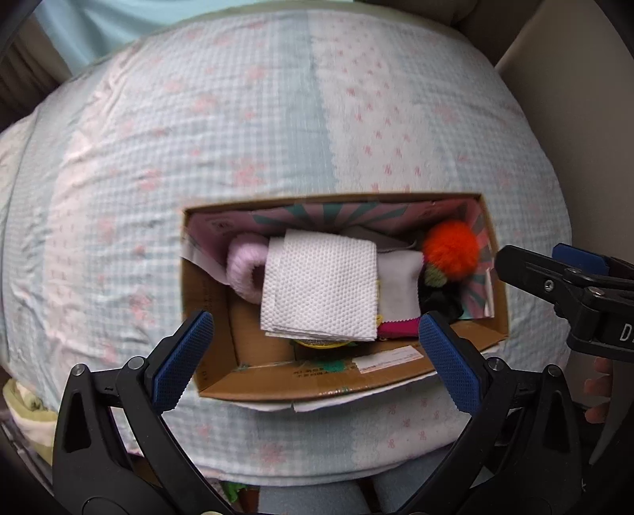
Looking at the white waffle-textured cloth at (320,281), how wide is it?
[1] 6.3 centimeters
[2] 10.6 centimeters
[2]

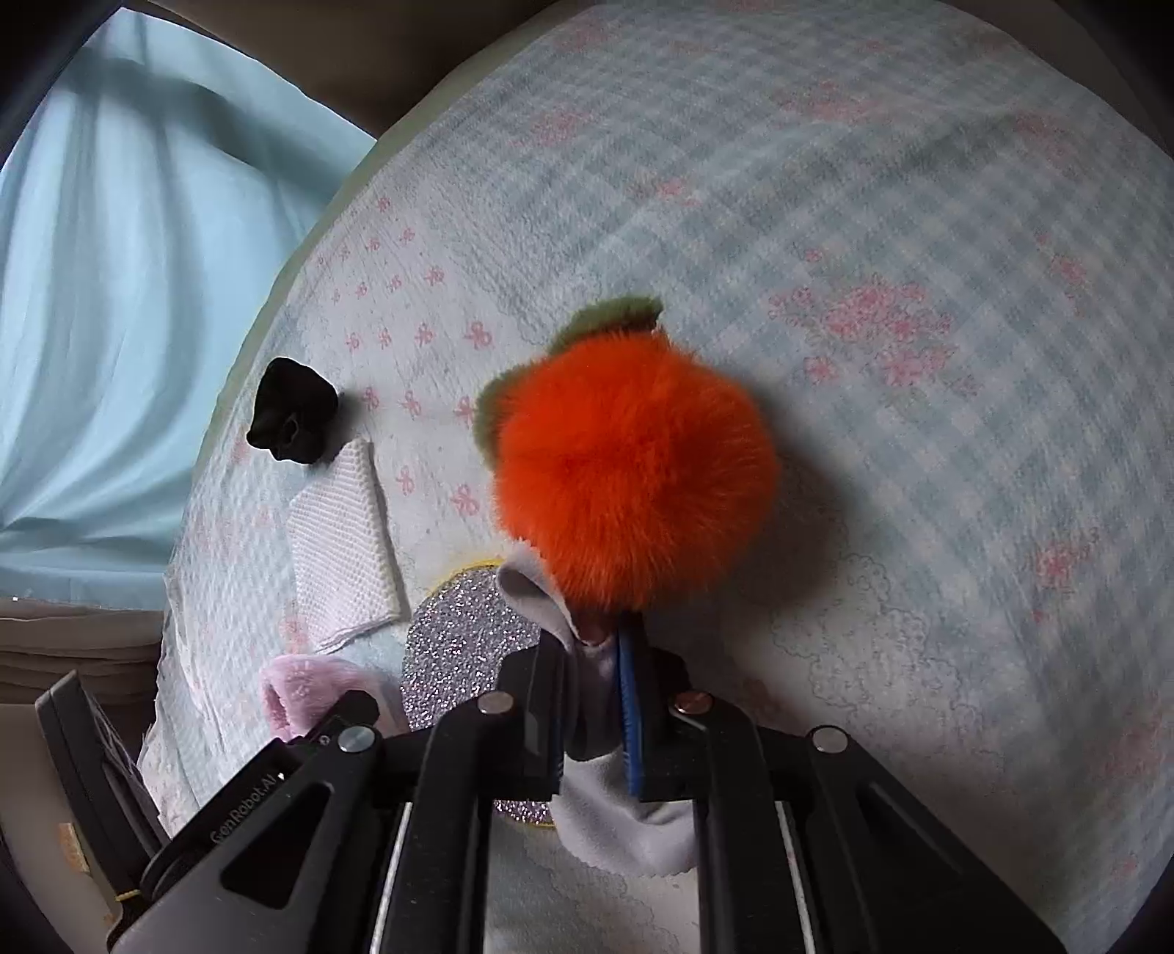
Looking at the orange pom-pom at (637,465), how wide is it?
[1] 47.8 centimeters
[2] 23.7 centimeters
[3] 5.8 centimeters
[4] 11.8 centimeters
[3]

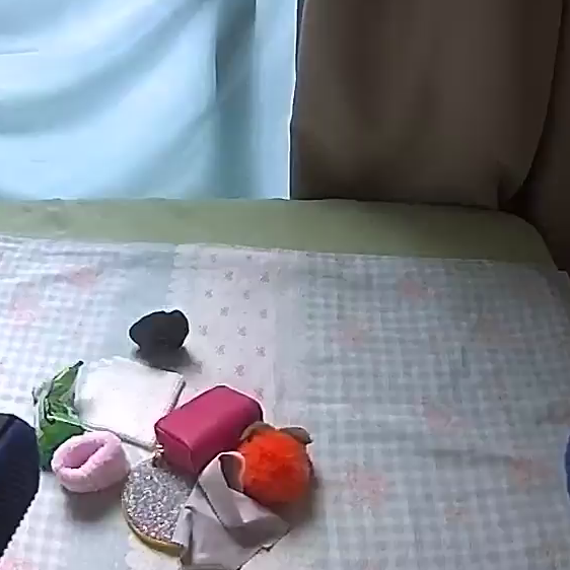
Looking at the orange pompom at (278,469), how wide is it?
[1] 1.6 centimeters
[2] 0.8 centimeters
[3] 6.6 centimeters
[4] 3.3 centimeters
[3]

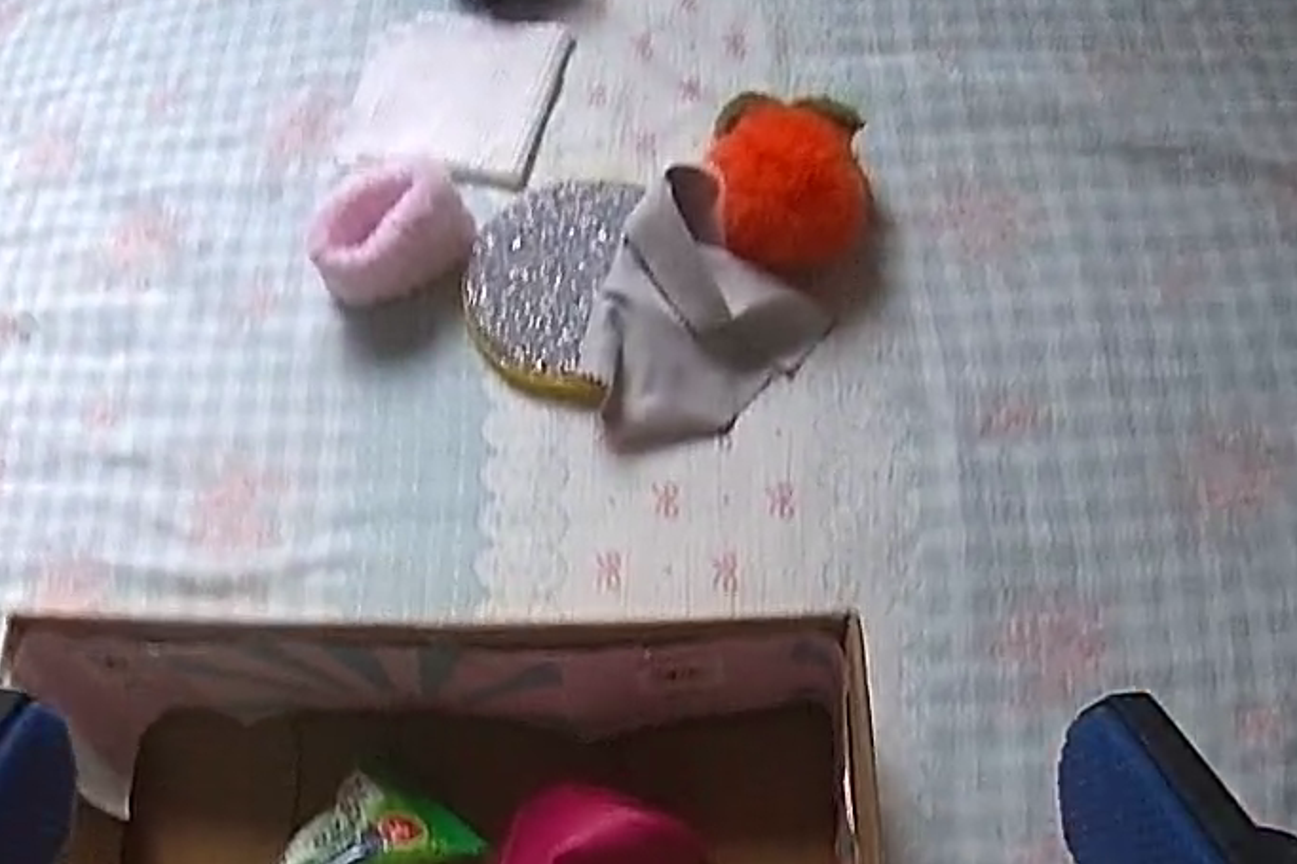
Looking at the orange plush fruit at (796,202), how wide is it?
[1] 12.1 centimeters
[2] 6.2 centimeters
[2]

